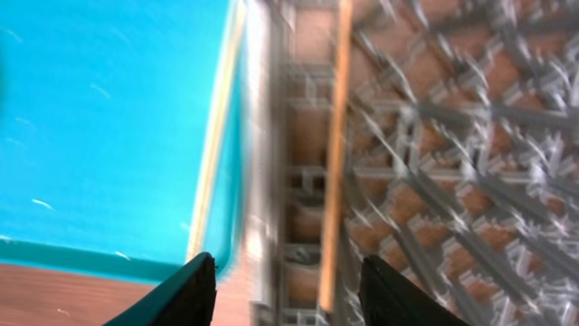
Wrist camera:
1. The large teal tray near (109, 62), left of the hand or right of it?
For alignment with the large teal tray near (109, 62), the direction of travel is left.
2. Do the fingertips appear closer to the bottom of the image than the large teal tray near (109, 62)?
Yes.
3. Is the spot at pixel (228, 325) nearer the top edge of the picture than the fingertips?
No.
